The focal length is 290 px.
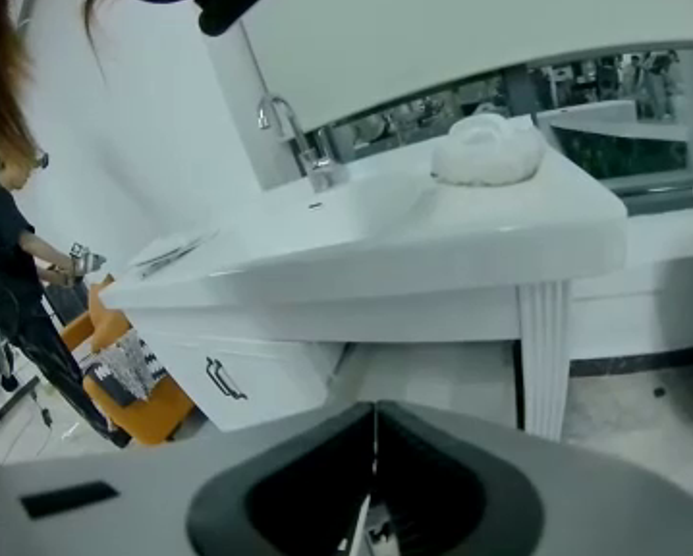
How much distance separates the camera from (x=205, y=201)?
1009mm

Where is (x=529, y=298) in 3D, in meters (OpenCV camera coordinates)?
(0.162, 0.020, 0.228)

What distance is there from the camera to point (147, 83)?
82.4 centimetres

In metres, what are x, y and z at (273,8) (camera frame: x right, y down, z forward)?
(-0.255, -0.832, 0.693)

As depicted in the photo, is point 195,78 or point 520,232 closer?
point 520,232

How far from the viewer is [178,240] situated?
773 mm

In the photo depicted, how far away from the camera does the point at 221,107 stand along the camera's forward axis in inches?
30.20

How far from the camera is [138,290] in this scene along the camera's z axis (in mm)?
491

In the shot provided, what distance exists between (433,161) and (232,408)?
0.74m

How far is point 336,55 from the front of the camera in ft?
2.35

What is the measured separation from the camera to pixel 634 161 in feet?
2.90

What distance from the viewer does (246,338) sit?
0.48m

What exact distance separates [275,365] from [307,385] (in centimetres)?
6.5

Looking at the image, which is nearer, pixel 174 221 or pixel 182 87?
pixel 182 87

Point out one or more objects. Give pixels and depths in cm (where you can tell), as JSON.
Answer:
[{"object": "tap", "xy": [307, 153], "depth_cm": 67.3}, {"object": "sink", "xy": [415, 219]}]

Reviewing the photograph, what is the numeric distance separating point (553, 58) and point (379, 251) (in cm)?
77.2

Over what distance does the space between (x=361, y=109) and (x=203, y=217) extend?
27.86 inches
